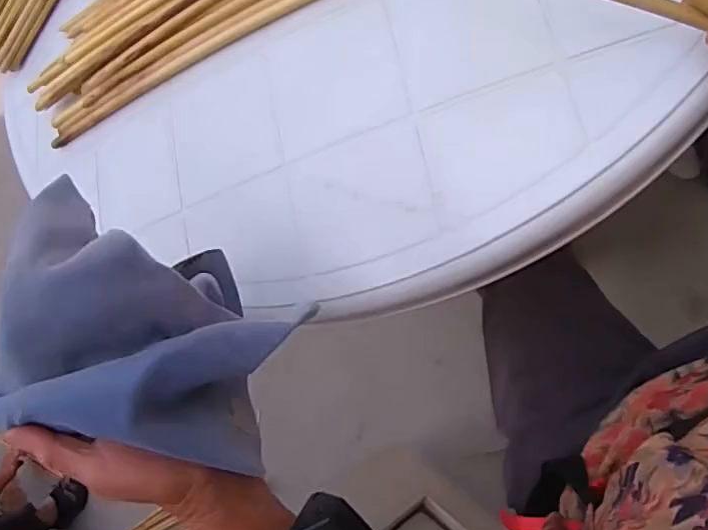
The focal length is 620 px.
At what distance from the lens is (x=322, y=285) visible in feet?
1.352

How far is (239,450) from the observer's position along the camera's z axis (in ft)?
1.037

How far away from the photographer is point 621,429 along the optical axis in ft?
1.347

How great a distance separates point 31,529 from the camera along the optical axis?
1.530 metres

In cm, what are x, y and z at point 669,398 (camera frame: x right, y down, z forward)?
(21.8, 9.7, 38.5)

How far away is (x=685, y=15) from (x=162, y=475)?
35.6 cm

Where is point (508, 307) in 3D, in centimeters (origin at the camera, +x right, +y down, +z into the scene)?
(14.8, 4.2, 58.0)

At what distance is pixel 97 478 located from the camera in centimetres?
27.7

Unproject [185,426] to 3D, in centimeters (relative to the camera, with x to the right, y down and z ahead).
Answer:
(-8.9, 8.2, 30.5)

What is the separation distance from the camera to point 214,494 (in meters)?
0.299

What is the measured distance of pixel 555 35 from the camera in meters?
0.348

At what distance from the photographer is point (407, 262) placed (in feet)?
1.278

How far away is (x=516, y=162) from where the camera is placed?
36.0cm
